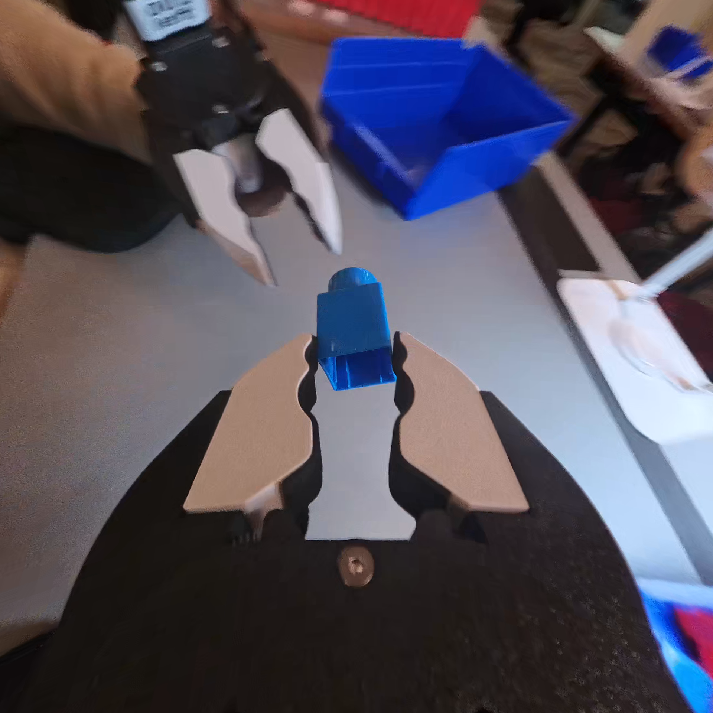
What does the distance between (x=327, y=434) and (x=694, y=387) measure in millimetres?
461

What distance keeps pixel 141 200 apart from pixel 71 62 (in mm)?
98

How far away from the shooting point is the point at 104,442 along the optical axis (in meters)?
0.211

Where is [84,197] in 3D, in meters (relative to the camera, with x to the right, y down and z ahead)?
(-0.247, -0.145, 0.272)

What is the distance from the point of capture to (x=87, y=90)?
243 millimetres

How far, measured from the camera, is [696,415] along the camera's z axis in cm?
35.9

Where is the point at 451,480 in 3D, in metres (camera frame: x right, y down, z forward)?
(0.021, 0.028, 0.067)

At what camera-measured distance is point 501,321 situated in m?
0.358

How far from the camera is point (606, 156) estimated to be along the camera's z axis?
66.74 inches

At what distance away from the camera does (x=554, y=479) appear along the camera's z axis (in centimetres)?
6.8

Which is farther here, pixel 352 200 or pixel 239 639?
pixel 352 200

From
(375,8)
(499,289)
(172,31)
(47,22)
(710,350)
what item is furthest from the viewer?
(710,350)

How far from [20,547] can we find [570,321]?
54.5 cm

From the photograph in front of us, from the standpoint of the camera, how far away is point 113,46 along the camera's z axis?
9.43 inches

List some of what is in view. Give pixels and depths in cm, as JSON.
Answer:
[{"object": "bin", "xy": [432, 116], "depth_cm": 52.6}, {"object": "bench", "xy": [443, 293], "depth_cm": 35.5}, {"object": "block", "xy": [353, 328], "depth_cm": 12.6}]

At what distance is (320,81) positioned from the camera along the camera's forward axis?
1.643 ft

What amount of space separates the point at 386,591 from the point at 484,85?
680mm

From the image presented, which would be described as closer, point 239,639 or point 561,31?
point 239,639
